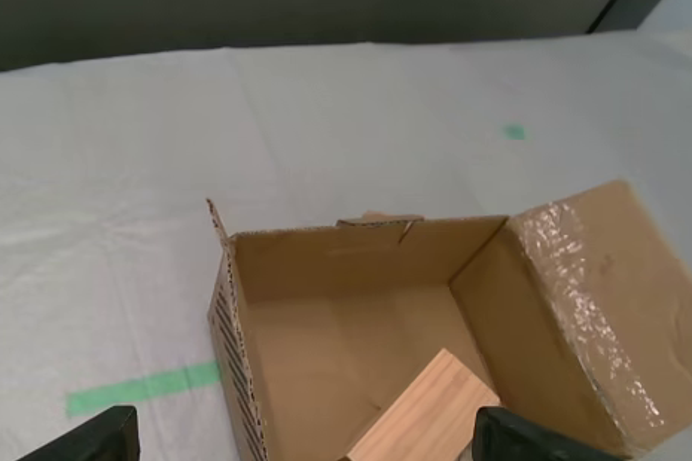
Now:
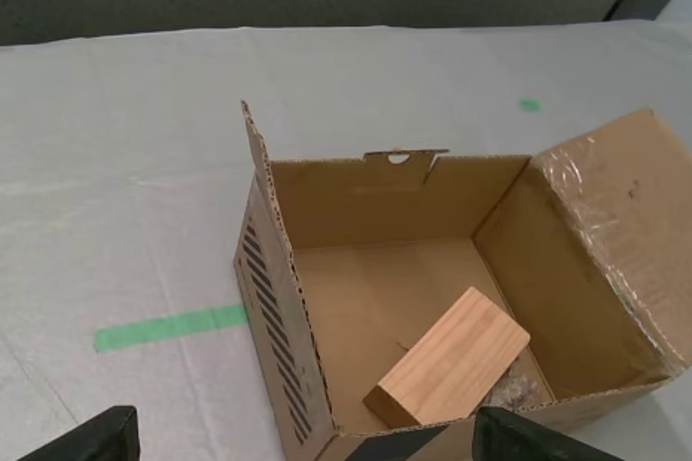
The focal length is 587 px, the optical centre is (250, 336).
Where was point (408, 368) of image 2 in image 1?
[377, 437]
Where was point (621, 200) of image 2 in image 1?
[593, 274]
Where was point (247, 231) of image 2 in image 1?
[219, 297]
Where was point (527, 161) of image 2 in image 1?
[503, 221]
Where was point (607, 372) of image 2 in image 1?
hidden
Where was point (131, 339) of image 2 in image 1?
[103, 403]
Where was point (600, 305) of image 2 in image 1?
[568, 377]
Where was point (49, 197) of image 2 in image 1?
[21, 247]
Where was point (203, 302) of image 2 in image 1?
[176, 360]
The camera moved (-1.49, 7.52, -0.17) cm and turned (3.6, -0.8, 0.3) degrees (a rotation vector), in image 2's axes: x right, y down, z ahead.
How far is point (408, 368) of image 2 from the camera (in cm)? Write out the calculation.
In image 1: (377, 437)
Lens distortion: small
Without the rotation = (377, 437) rotated by (-3.6, 0.8, -0.3) degrees = (388, 475)
Parallax in y = 475 - 368 = 107 px
Pixels from centre = 475 - 336 = 139 px
Depth = (focal length * move down - pixels from centre * move ahead) / parallax = (587 * 7.52 - 139 * (-0.17)) / 107 = (4414.24 - (-23.63)) / 107 = 4437.87 / 107 = 41.5 cm
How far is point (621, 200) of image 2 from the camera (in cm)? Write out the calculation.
In image 1: (593, 274)
Lens distortion: small
Without the rotation = (593, 274) rotated by (-3.6, 0.8, -0.3) degrees = (602, 309)
Parallax in y = 309 - 200 = 109 px
Pixels from centre = 309 - 336 = -27 px
Depth = (focal length * move down - pixels from centre * move ahead) / parallax = (587 * 7.52 - (-27) * (-0.17)) / 109 = (4414.24 - 4.59) / 109 = 4409.65 / 109 = 40.5 cm
